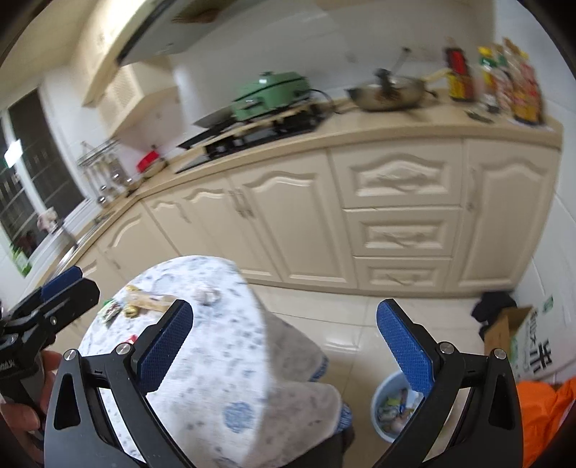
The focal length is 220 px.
Is pixel (x=226, y=337) at a shallower depth than pixel (x=331, y=176)?
Yes
Camera-to-pixel (x=227, y=94) range, in inches?
44
Quick one: depth of pixel (x=156, y=119), in inches?
56
Which is at less depth: pixel (x=381, y=166) or pixel (x=400, y=244)?
pixel (x=381, y=166)
If you measured straight from pixel (x=400, y=244) to pixel (x=226, y=337) with a ruler, what would you get, in inches?
27
Please report the distance between the lens and pixel (x=302, y=344). In inches, please.
14
